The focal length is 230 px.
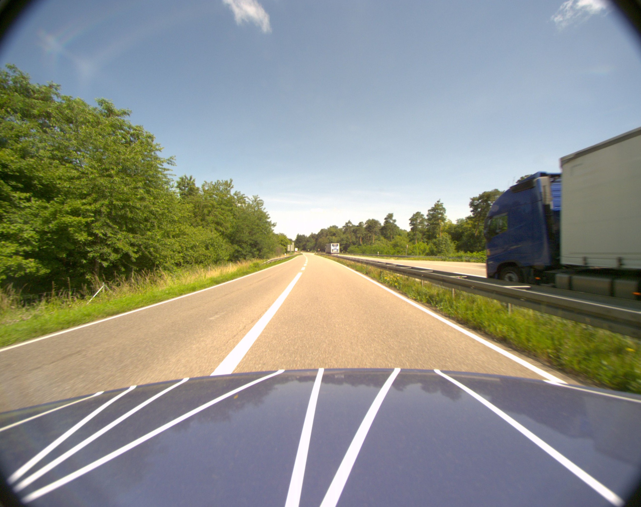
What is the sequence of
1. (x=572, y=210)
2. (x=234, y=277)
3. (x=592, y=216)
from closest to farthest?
(x=592, y=216), (x=572, y=210), (x=234, y=277)

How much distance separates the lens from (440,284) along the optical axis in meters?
7.95

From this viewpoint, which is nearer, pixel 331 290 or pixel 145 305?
pixel 145 305

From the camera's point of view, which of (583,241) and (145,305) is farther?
(145,305)

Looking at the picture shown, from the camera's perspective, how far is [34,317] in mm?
6270

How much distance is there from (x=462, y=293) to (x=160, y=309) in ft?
28.8

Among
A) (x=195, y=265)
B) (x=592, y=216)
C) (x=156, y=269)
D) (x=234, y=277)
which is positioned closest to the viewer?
(x=592, y=216)

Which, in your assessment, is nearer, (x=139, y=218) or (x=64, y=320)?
(x=64, y=320)

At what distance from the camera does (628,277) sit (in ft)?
16.1

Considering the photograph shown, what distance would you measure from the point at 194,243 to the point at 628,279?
29137 mm

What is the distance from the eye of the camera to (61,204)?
29.7 feet

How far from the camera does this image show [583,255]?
5.76 meters

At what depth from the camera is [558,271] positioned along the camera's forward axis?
634 cm

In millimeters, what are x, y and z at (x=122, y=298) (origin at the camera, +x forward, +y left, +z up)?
(8834, 7818, -1681)

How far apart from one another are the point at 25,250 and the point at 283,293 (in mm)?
8639

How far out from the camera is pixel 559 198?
6.33m

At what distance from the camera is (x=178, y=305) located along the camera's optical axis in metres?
7.74

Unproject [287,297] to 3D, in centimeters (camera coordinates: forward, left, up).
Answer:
(846, 127, -157)

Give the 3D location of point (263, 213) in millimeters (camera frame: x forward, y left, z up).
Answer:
(42561, 11007, 8071)

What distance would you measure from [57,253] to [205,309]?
6498 mm

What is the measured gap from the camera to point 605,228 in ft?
17.4

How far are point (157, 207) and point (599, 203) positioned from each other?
19.2m

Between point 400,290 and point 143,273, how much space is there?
19843mm
